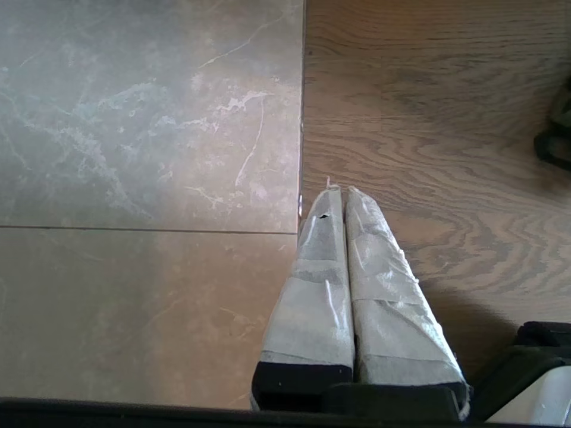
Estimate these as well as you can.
- dist point 49,112 to point 372,139, in inches? No need to be exact. Answer in a sentence.
- It comes to 21 inches.
- dist point 263,120 to point 555,139, in inches? No need to be exact. Answer in a sentence.
- It comes to 19 inches.
- dist point 524,295 to point 556,150, in inches? No need to be exact. Answer in a sentence.
- It comes to 10 inches.
